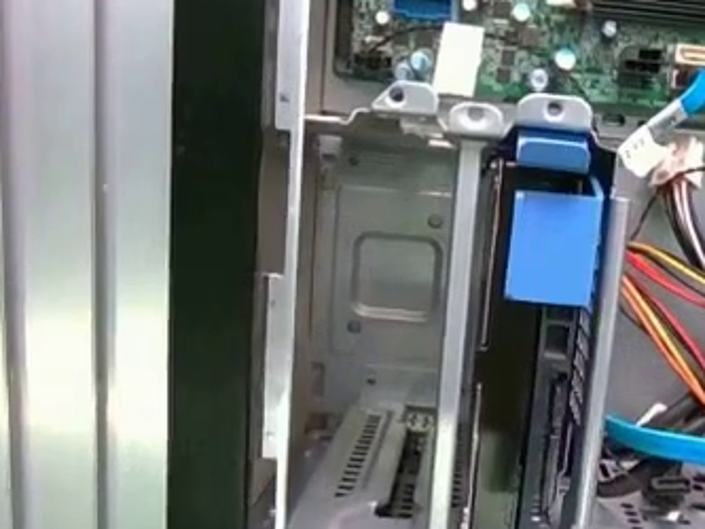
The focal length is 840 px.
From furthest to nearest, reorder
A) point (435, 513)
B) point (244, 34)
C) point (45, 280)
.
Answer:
1. point (45, 280)
2. point (435, 513)
3. point (244, 34)

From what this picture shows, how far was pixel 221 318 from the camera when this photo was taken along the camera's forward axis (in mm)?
192

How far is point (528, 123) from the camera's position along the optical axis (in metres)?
0.191

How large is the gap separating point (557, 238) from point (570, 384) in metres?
0.038

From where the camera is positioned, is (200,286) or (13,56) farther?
(13,56)

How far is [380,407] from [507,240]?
172mm

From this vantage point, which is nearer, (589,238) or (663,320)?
(589,238)

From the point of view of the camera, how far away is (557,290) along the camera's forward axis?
7.69 inches

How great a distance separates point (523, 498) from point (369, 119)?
0.102 m

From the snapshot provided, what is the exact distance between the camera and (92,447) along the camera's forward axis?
0.397 metres

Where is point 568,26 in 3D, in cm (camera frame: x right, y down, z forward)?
(8.2, -9.1, 32.0)

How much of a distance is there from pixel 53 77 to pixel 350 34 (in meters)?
0.130

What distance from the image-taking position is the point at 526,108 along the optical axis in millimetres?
190

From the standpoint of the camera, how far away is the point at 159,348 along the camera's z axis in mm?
386

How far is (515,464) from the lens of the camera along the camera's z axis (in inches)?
8.14

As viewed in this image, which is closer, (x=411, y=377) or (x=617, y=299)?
(x=617, y=299)

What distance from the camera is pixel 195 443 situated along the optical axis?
0.196 m

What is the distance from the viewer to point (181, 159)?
189 mm

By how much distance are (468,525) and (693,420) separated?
11.0 centimetres

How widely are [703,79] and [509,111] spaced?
0.383 feet

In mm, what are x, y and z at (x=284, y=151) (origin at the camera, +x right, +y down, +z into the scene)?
(-14, -25, 194)

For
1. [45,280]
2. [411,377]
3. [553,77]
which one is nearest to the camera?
[553,77]

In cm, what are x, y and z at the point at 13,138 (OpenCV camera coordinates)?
(-14.0, -5.2, 38.2)
